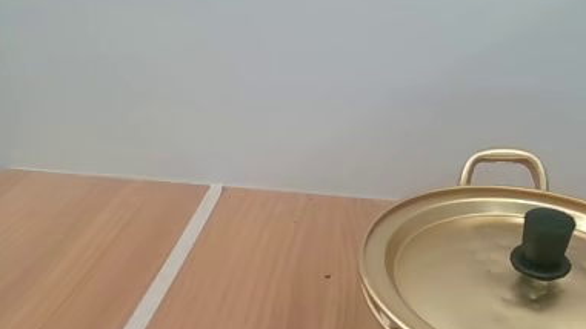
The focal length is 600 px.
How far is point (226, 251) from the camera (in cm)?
42.0
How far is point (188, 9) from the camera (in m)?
0.43
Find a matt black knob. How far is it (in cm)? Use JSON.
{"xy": [539, 259], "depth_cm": 27.5}
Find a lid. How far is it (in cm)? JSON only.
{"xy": [577, 292], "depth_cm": 27.0}
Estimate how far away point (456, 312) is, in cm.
25.8
